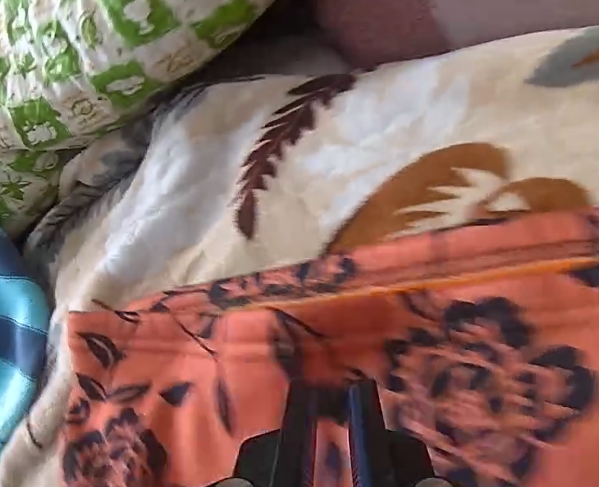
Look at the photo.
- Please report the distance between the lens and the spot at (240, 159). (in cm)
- 29.0 cm.
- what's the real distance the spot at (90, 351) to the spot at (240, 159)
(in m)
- 0.136 m.
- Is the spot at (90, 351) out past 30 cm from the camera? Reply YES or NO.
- NO.
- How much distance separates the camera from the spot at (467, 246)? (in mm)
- 170 mm.
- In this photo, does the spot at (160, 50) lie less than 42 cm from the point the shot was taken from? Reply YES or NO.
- YES.
